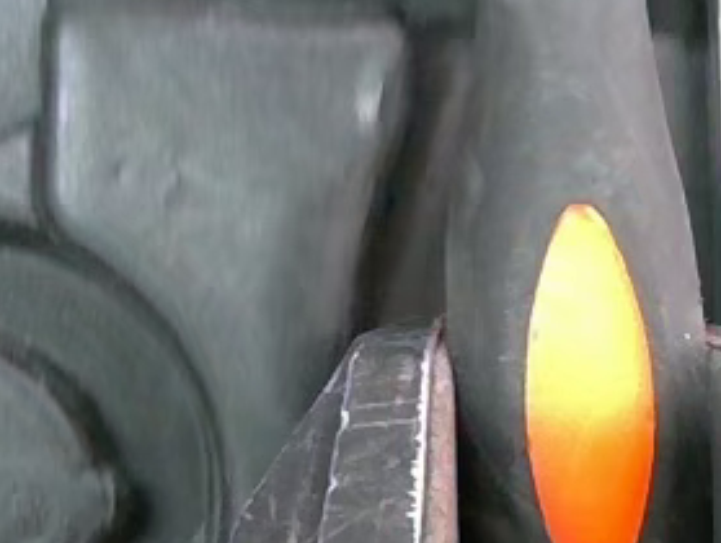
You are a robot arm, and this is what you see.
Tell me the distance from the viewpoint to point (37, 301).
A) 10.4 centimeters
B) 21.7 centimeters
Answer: A)
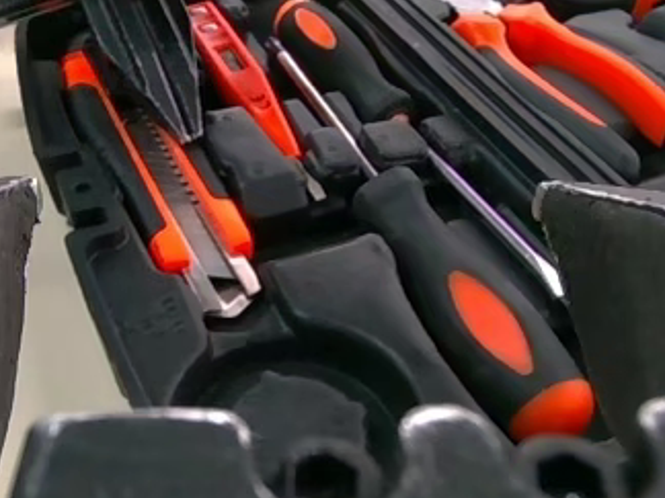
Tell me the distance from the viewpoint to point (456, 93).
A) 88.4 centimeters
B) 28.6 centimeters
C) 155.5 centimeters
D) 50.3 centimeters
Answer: B)
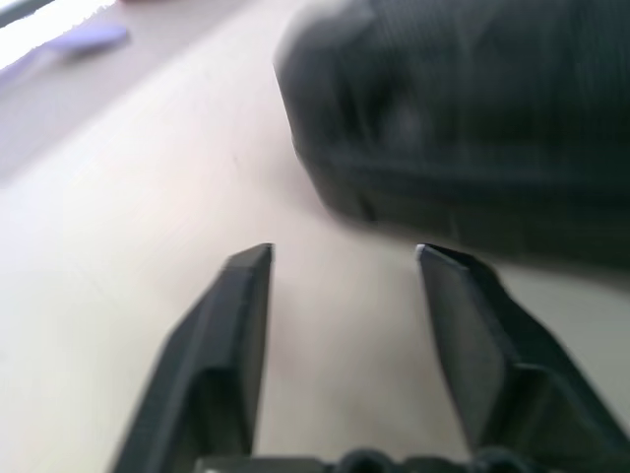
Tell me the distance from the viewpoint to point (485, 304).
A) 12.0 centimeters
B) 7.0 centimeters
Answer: B)
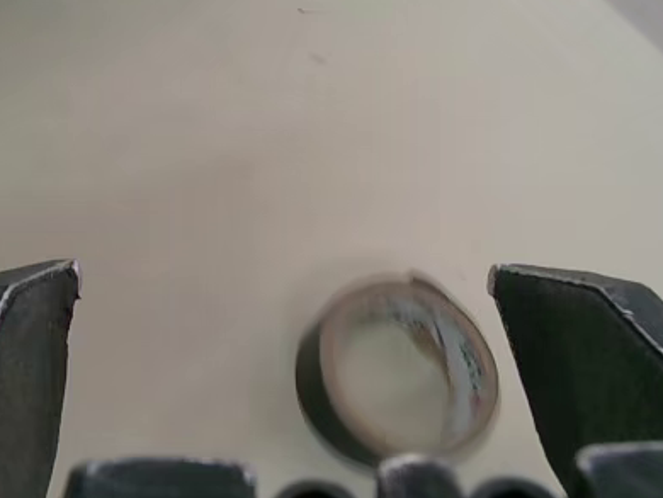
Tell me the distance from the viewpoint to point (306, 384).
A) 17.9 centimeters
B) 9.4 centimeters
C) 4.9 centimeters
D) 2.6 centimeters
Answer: A)
